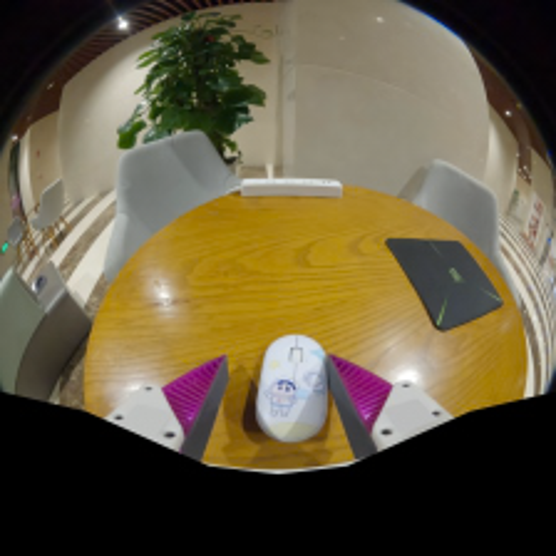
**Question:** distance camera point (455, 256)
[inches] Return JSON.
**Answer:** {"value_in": 13}

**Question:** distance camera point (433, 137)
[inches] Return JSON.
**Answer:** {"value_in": 28}

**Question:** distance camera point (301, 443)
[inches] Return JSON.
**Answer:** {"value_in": 6}

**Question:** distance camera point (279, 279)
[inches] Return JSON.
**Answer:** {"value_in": 11}

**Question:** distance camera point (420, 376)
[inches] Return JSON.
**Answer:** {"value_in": 7}

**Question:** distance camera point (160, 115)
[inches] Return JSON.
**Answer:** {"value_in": 32}

